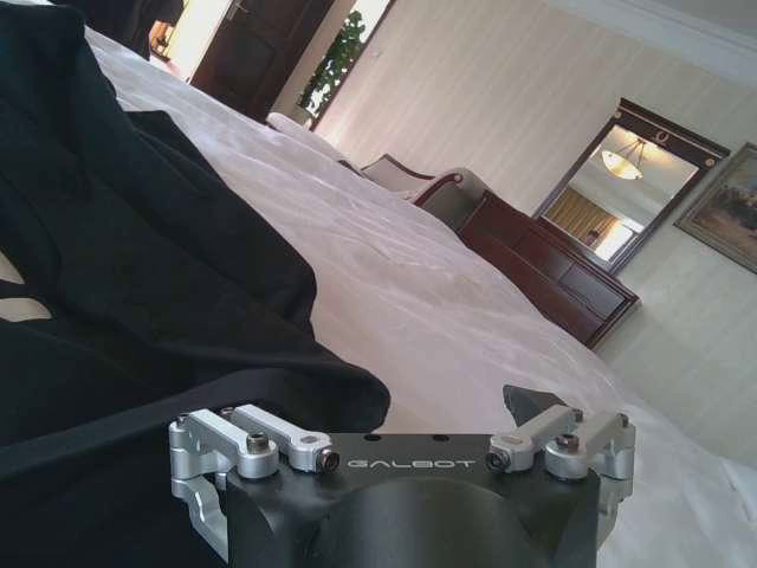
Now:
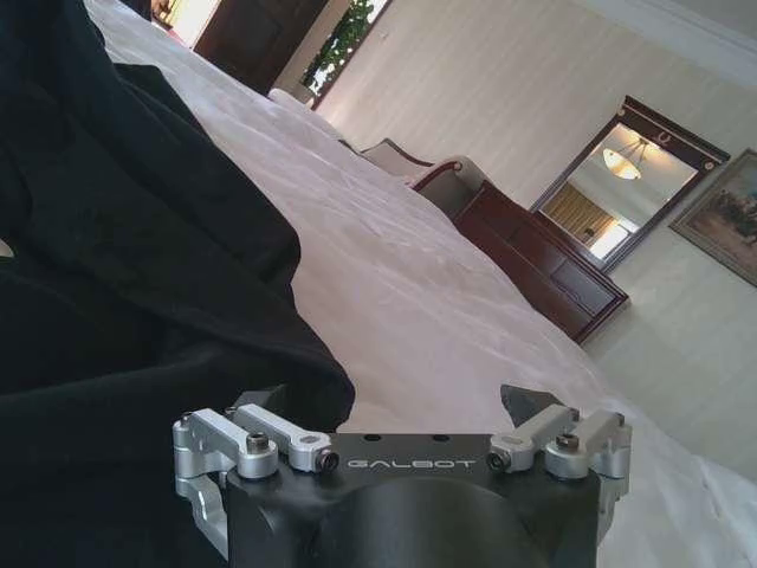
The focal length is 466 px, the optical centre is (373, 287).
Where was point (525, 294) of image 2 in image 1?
[534, 300]
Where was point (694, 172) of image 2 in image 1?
[695, 169]
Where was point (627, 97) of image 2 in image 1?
[622, 99]
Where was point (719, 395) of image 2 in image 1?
[739, 392]
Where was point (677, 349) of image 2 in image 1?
[691, 348]
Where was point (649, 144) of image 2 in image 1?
[648, 144]
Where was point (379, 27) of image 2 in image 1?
[371, 46]
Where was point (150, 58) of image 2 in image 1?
[156, 100]
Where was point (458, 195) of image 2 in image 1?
[460, 207]
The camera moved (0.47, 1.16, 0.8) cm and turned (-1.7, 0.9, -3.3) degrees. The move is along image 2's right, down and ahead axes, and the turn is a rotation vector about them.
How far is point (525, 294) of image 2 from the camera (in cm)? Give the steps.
Same point in image 1: (534, 300)
Lens distortion: small
Without the rotation = (534, 300) rotated by (1.7, -0.9, 3.3) degrees = (525, 295)
Disparity in y = 295 - 294 = 1 px, too small to triangulate
Estimated depth ≈ 294.0 cm
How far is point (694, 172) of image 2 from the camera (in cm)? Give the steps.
Same point in image 1: (695, 169)
Lens distortion: small
Without the rotation = (695, 169) rotated by (1.7, -0.9, 3.3) degrees = (693, 174)
Disparity in y = 174 - 172 = 2 px, too small to triangulate
Estimated depth ≈ 290.9 cm
